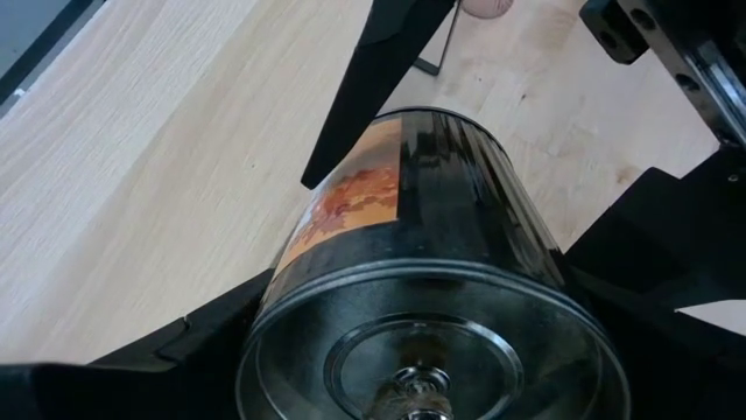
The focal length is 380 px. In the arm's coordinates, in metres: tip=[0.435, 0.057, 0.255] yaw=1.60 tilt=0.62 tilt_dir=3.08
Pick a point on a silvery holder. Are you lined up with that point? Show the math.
Silvery holder: at (420, 293)
Where the gripper would land, going straight down: (410, 280)
Offset right in the picture ~ -0.002 m
Offset up in the picture ~ -0.006 m
Picture right, in the arm's axes = (cos(yaw), sin(yaw)) = (cos(1.60), sin(1.60)) = (-0.029, 1.000)
Picture up, in the arm's axes = (-sin(yaw), cos(yaw)) = (-1.000, -0.029)
Move = offset right * picture right + offset up * picture up = -0.002 * (-0.029, 1.000) + (-0.006) * (-1.000, -0.029) = (0.006, -0.002) m
New position = tip + move = (0.435, 0.057) + (0.006, -0.002) = (0.441, 0.055) m
Distance to move = sqrt(0.006**2 + (-0.002)**2) = 0.006 m
Lined up (within 0.02 m)? 0.006 < 0.02, so yes
